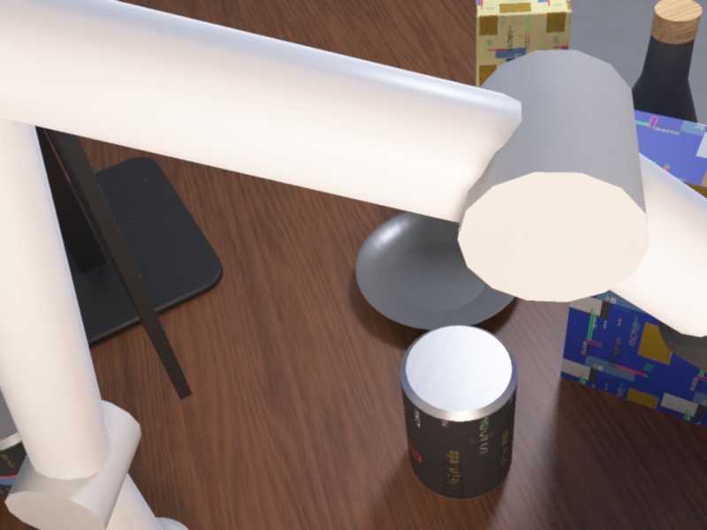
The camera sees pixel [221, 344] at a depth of 69 cm.
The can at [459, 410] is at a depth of 49 cm.
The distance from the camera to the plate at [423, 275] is 71 cm.
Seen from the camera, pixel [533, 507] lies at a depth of 56 cm.
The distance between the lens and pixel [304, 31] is 102 cm.
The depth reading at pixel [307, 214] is 79 cm.
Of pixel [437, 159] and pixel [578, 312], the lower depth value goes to pixel [437, 159].
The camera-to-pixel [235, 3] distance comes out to 108 cm.
